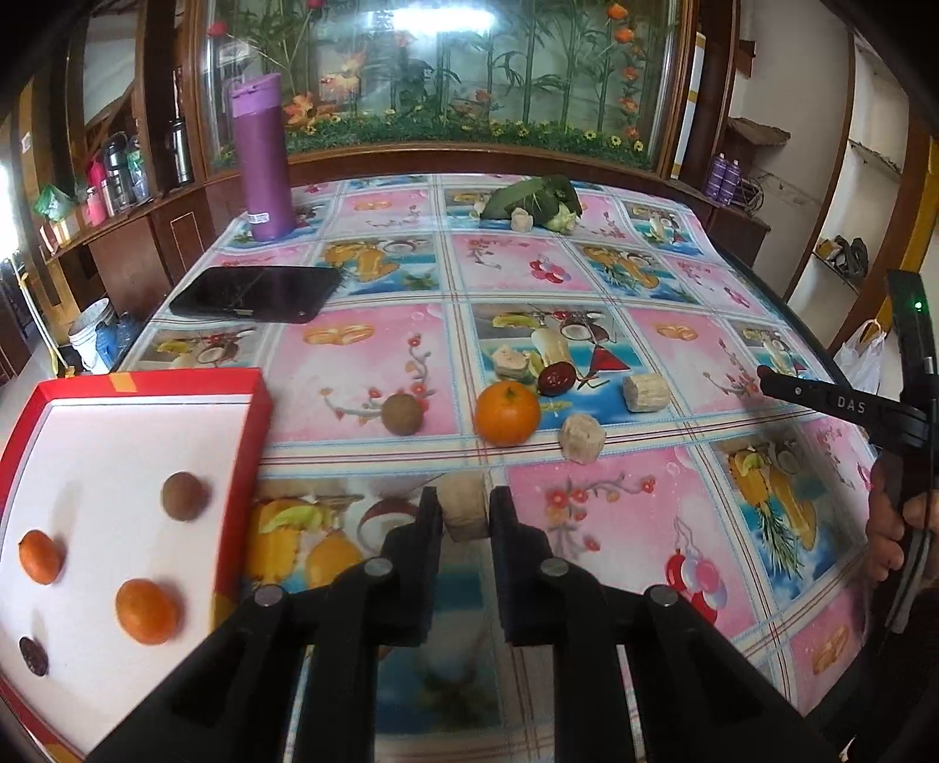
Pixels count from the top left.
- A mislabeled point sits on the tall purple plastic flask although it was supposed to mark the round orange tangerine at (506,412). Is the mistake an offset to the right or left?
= left
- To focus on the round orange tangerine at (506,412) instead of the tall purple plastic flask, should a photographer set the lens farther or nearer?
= nearer
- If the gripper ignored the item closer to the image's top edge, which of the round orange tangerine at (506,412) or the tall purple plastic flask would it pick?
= the round orange tangerine
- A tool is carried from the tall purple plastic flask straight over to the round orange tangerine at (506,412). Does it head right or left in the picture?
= right
